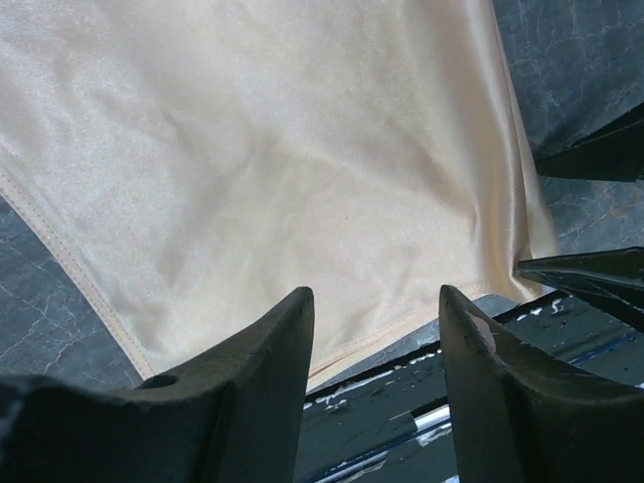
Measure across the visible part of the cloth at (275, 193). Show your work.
Physical size ≈ 28.1 cm
Opposite edges: (1, 193), (539, 193)
Size in the image = 539 − 1 = 538 px
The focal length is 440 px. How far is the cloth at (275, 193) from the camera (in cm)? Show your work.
Depth = focal length × physical size / size in the image = 440 × 28.1 / 538 = 23.0 cm
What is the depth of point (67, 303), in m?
0.220
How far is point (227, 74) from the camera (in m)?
0.208
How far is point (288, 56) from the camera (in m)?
0.214
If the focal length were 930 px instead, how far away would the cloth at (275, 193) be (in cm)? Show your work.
Depth = focal length × physical size / size in the image = 930 × 28.1 / 538 = 48.6 cm
